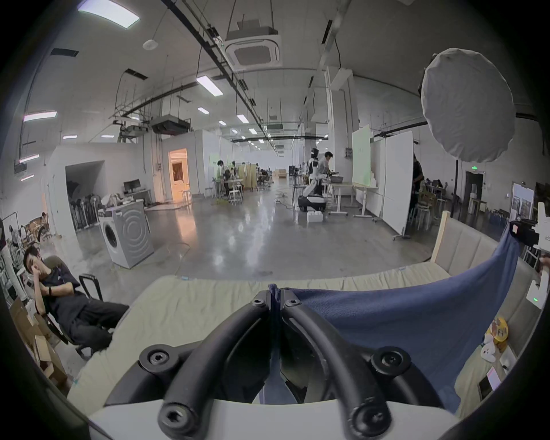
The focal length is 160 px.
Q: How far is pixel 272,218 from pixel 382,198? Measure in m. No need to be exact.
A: 2.48m
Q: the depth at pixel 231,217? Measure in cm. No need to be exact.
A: 385cm
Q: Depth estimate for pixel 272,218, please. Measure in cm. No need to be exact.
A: 364cm
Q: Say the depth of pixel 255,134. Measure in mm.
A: 6637mm
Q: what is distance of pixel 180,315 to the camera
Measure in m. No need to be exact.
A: 0.61m
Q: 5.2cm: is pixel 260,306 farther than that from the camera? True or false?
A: true
